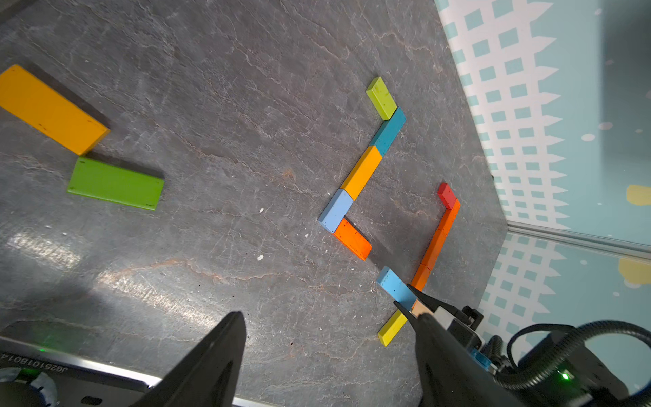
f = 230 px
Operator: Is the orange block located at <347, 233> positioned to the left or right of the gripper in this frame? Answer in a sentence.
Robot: Measured against the claw, the orange block located at <347, 233> lies right.
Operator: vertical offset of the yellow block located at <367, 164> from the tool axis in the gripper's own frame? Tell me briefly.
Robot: Go 0.036 meters down.
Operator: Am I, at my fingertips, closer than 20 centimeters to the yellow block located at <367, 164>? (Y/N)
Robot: N.
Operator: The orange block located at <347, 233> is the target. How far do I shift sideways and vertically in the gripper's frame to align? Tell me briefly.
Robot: Go 0.031 meters right and 0.126 meters down.
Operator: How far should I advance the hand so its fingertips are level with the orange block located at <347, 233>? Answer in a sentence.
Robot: To be level with the orange block located at <347, 233>, the gripper must still advance 0.240 meters.
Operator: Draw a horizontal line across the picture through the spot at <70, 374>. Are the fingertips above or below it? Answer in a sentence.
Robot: In the picture, the fingertips are above the spot at <70, 374>.
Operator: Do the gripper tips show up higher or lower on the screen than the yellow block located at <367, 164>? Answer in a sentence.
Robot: The gripper tips are lower in the photo.
